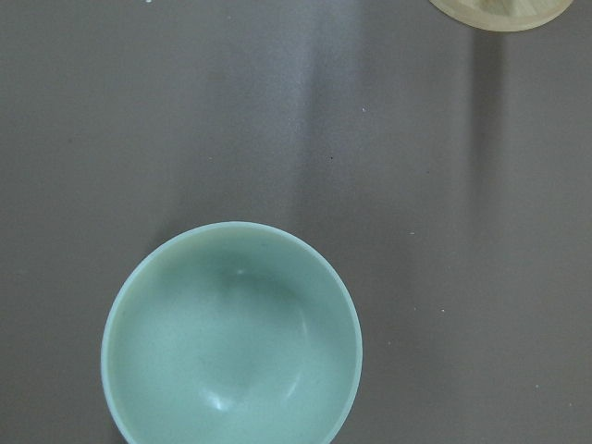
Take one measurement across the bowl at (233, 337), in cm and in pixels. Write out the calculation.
Actual span ~ 13.3 cm
Edges: (104, 333), (360, 333)
Apparent span = 360 - 104 = 256 px
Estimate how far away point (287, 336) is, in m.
0.274
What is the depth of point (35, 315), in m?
0.274
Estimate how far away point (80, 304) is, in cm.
27.7
